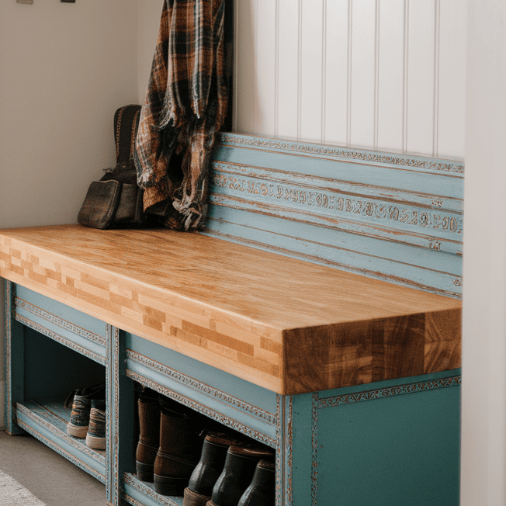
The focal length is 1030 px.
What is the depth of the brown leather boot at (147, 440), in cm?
276.6
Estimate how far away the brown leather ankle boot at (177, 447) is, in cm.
266.2
